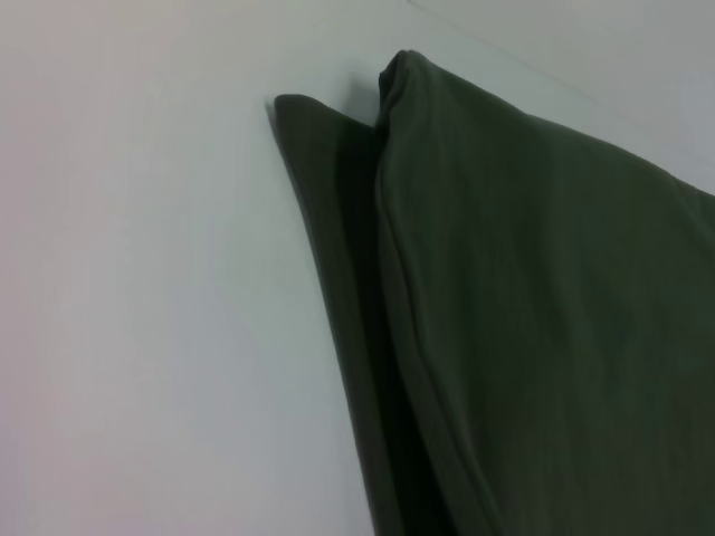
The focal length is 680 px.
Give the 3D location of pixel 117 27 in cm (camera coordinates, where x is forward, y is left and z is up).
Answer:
(23.8, 8.0, 8.5)

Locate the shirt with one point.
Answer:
[536, 314]

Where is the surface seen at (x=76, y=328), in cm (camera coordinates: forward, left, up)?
(17.7, 7.1, -1.4)

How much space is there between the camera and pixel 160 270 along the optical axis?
0.198 meters

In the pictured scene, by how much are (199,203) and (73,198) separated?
3.9cm

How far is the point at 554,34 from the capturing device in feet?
1.558

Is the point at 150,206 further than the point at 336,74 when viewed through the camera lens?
No

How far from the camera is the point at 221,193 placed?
0.229 metres

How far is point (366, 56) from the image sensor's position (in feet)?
1.071

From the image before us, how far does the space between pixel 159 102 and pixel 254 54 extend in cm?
5.8

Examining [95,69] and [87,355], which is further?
[95,69]

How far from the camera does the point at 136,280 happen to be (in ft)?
0.631

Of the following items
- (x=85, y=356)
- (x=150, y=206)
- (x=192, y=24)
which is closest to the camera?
(x=85, y=356)

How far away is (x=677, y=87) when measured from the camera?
580 millimetres

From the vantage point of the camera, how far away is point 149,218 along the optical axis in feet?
0.675

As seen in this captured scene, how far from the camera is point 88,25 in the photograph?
23.0cm

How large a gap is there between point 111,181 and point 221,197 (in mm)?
36

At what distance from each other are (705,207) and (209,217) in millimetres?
384
